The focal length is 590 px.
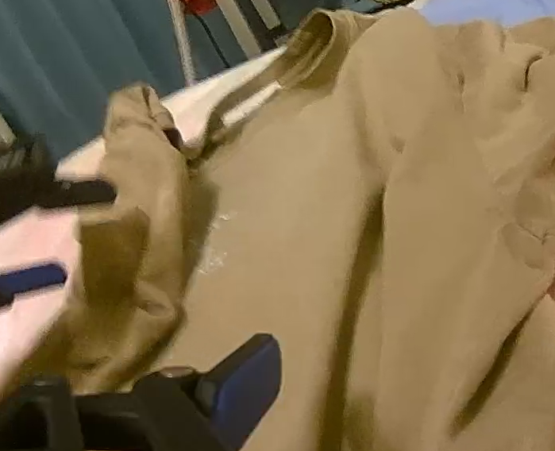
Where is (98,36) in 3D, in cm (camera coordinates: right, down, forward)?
(-55.9, -54.7, 166.1)

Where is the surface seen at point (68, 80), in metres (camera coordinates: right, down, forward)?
(-0.678, -0.440, 1.752)

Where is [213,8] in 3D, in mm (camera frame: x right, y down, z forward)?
(-163, -484, 1278)

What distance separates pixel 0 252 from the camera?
1.962 ft

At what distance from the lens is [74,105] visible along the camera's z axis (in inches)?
70.61

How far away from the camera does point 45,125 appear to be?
6.055 ft

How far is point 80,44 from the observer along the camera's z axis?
66.27 inches

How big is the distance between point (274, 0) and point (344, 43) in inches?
39.94

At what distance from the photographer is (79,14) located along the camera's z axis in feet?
5.359

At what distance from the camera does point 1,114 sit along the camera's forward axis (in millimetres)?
1848

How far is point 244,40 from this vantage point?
1079 millimetres

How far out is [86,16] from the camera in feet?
5.353

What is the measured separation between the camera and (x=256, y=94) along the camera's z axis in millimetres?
497
